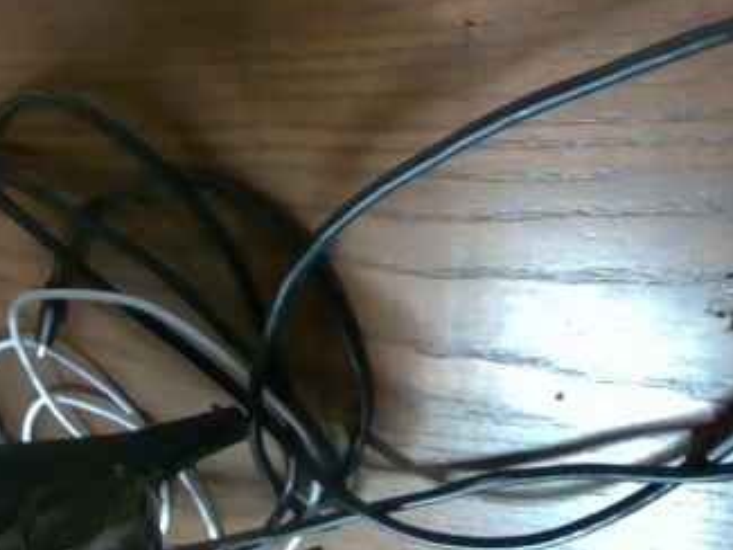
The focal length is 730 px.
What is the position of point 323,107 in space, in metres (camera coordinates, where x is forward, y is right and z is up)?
(0.203, -0.011, 0.046)

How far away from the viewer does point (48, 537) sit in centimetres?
8.4

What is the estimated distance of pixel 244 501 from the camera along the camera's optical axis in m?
0.292

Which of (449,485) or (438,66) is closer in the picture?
(438,66)

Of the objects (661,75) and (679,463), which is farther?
(679,463)

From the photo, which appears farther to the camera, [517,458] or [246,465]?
[246,465]

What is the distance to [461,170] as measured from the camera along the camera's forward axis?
7.48 inches

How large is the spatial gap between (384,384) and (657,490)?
8.8 centimetres

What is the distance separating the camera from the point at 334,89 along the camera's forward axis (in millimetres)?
199

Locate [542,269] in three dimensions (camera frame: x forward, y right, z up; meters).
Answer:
(0.189, 0.047, 0.001)

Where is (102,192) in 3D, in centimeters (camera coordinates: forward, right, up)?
(26.0, -8.6, 2.8)

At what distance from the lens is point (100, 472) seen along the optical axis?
219mm

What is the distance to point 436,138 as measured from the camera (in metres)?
0.190

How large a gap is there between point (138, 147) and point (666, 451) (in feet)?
0.597

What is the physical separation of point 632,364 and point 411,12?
0.107m

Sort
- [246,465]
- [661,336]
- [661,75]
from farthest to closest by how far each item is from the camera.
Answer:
1. [246,465]
2. [661,336]
3. [661,75]

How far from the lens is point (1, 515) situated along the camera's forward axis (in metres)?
0.208

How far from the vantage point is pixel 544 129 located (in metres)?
0.174

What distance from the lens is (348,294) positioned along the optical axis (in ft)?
0.740

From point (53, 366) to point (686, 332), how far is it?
25.0cm

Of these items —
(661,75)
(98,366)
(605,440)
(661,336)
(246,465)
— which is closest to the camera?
(661,75)

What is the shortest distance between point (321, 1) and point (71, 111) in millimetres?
103

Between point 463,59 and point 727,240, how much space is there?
77 millimetres
